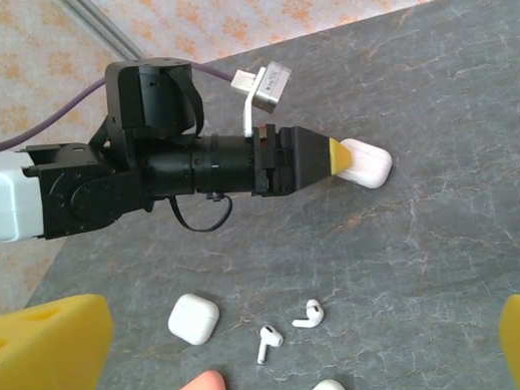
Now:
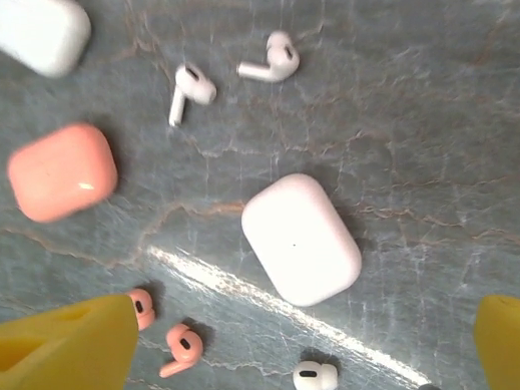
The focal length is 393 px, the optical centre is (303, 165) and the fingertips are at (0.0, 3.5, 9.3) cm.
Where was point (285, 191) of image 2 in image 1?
out of view
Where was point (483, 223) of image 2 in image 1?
out of view
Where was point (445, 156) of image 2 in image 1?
[413, 354]
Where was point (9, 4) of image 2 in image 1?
[182, 308]
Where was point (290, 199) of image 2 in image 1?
out of view
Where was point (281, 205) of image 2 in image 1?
out of view
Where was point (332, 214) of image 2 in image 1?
out of view
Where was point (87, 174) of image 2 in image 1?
out of view
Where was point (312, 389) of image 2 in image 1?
out of view
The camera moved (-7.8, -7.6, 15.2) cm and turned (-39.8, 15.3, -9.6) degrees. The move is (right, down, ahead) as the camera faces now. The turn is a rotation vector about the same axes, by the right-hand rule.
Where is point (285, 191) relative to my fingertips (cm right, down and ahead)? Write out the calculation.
Match in image 1: out of view, so can't triangulate
Depth ≈ 18.3 cm
Right of the camera = (x - centre x) * depth / focal length = (285 - 303) * 18.3 / 393 = -0.8 cm
Down from the camera = (y - centre y) * depth / focal length = (191 - 165) * 18.3 / 393 = 1.2 cm
Offset = (right, down, depth) - fingertips = (-0.8, 1.2, 18.3) - (0.0, 3.5, 9.3) = (-0.8, -2.3, 9.0) cm
Between the fingers? no
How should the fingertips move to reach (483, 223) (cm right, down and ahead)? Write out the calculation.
Match in image 1: out of view, so can't triangulate
Depth ≈ 18.3 cm
Right of the camera = (x - centre x) * depth / focal length = (483 - 303) * 18.3 / 393 = 8.4 cm
Down from the camera = (y - centre y) * depth / focal length = (223 - 165) * 18.3 / 393 = 2.7 cm
Offset = (right, down, depth) - fingertips = (8.4, 2.7, 18.3) - (0.0, 3.5, 9.3) = (8.4, -0.8, 9.0) cm
Between the fingers? no
